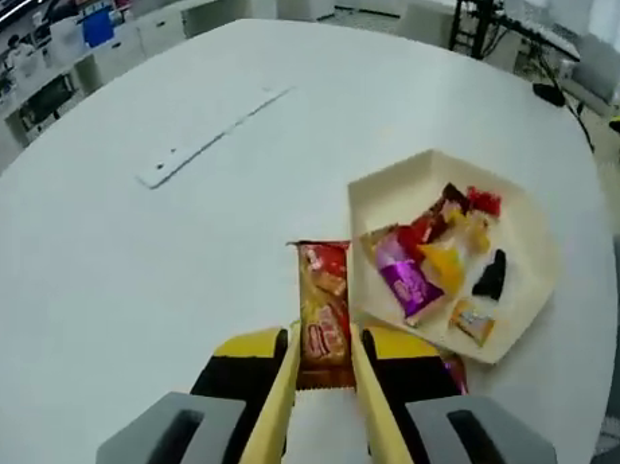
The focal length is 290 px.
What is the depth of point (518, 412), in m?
0.143
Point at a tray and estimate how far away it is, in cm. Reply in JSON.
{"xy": [542, 242], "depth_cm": 21.4}
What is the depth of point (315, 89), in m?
0.460
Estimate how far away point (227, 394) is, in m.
0.062
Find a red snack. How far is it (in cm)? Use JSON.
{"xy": [324, 314], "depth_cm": 13.6}
